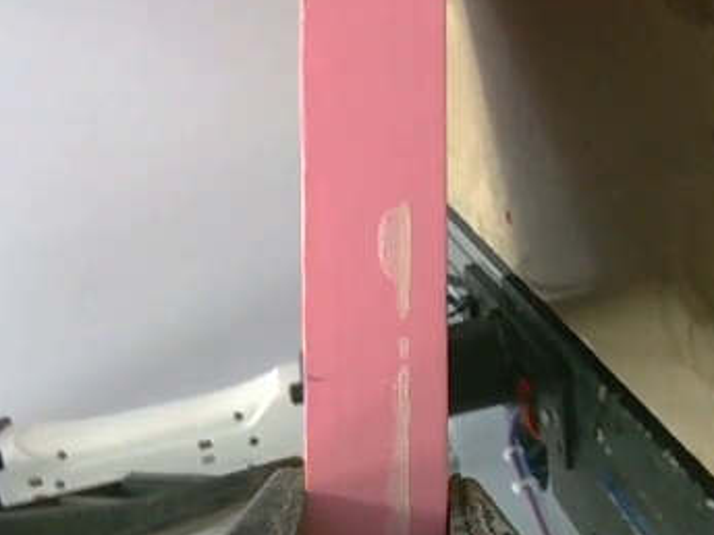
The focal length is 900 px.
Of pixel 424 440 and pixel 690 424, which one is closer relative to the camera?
pixel 424 440

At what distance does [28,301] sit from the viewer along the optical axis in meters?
0.83

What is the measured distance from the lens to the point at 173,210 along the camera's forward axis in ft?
2.72

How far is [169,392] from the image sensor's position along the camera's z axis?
0.88 m

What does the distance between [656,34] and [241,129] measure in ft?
1.75

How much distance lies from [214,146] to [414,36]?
71.5 centimetres

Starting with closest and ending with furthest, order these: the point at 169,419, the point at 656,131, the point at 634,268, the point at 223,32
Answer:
the point at 656,131 < the point at 634,268 < the point at 169,419 < the point at 223,32

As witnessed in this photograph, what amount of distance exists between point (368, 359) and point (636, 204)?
280 millimetres

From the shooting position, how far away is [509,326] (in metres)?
0.58

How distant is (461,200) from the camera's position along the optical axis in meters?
0.68

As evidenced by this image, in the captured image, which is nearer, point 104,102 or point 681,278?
point 681,278

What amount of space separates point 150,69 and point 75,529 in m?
0.62

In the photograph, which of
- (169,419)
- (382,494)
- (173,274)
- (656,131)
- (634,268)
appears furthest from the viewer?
(173,274)

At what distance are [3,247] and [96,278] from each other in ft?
0.27

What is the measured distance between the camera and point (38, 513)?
21.9 cm

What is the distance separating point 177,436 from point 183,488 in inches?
13.34

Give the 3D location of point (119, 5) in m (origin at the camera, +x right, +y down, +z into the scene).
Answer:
(-0.194, -0.214, 0.766)

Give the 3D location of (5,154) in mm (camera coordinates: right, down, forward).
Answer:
(-298, -95, 787)

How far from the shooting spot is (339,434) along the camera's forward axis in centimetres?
11.9

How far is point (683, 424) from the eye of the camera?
36.8 centimetres

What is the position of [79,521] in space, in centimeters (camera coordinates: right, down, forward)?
(-6.7, 6.2, 21.7)

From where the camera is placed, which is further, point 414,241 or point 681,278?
point 681,278

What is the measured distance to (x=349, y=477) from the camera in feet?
0.39
